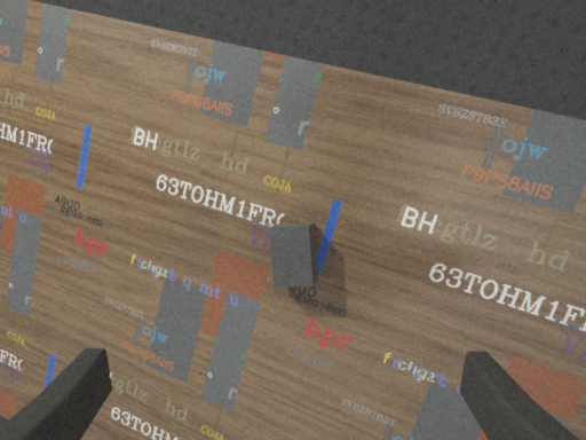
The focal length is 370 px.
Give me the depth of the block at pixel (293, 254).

21 centimetres

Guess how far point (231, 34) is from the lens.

22 centimetres

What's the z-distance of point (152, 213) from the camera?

25 centimetres

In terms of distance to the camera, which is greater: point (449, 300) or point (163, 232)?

Point (163, 232)

